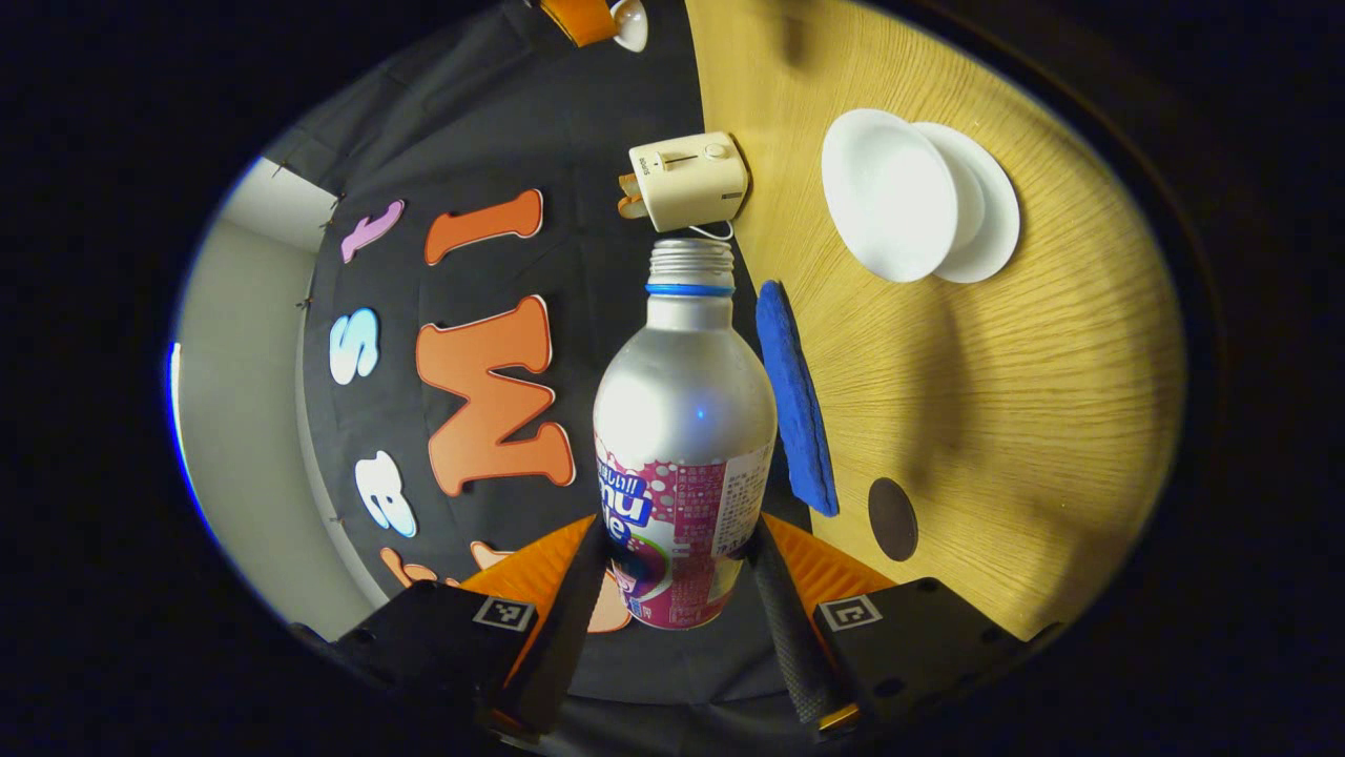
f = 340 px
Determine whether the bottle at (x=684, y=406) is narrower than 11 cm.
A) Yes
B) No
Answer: A
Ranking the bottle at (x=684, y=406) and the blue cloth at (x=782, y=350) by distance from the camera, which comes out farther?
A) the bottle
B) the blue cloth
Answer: B
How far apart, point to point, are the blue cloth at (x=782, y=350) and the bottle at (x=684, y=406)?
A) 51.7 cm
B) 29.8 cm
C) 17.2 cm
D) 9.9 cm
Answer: B
